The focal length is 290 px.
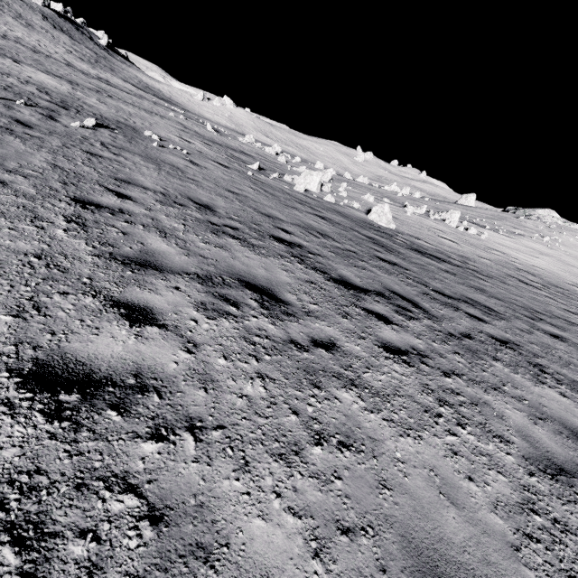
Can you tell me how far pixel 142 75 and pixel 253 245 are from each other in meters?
94.2

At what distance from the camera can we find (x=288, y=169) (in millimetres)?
27750

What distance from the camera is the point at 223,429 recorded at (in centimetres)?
233

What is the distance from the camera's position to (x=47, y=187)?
5098 millimetres

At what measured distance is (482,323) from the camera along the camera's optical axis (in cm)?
757

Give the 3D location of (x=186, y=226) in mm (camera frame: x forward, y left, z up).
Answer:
(5887, 2088, 1279)

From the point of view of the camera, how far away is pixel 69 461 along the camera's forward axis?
1779 mm

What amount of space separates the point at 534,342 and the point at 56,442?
10047mm

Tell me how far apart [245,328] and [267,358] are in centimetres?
55

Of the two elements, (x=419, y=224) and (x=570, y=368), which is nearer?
(x=570, y=368)

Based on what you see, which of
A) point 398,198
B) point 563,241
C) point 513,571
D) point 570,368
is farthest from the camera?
point 563,241

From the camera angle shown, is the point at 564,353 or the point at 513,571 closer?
the point at 513,571

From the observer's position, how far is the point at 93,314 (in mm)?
2891

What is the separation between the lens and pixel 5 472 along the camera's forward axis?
64.0 inches

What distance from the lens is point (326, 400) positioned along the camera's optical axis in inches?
119

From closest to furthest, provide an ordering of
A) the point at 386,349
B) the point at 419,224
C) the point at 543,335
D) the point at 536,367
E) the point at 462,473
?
1. the point at 462,473
2. the point at 386,349
3. the point at 536,367
4. the point at 543,335
5. the point at 419,224

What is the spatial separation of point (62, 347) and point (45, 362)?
192mm

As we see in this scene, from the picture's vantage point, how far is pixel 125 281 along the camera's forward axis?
355 centimetres

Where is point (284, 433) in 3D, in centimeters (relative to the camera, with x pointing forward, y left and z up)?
(250, 4, -125)

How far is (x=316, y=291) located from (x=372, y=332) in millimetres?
1278

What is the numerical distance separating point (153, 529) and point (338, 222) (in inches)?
490

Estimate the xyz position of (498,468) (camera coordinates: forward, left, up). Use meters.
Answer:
(3.09, -2.24, -1.92)

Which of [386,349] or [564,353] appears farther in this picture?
[564,353]
